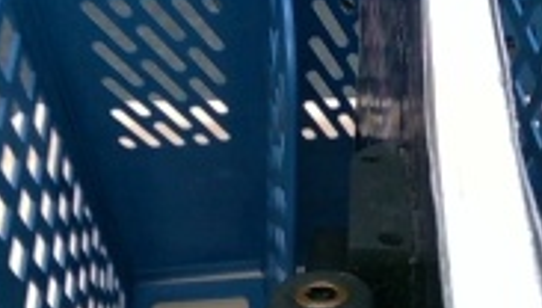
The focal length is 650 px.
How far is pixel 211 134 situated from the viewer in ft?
1.00

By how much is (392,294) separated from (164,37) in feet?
0.64

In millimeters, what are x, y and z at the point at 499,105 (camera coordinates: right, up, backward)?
(27, 6, -73)

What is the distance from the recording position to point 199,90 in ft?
0.92

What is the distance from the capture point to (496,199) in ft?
0.22

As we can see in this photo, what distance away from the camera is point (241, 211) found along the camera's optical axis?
36.5 centimetres

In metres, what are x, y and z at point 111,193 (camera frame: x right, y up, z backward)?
(-0.077, -0.020, -0.335)

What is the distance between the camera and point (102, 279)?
0.33 meters

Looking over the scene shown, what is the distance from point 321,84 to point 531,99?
0.10 metres

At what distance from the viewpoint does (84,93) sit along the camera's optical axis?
27.6cm

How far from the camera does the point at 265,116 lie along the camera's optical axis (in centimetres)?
29.9

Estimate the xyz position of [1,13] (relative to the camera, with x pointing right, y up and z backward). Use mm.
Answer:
(-79, 42, -208)

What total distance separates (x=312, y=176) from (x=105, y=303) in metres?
0.12

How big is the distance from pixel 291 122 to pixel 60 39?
115 millimetres

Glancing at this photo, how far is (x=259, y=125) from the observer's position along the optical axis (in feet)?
1.00

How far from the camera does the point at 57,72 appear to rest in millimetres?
263

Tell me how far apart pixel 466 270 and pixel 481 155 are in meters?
0.01
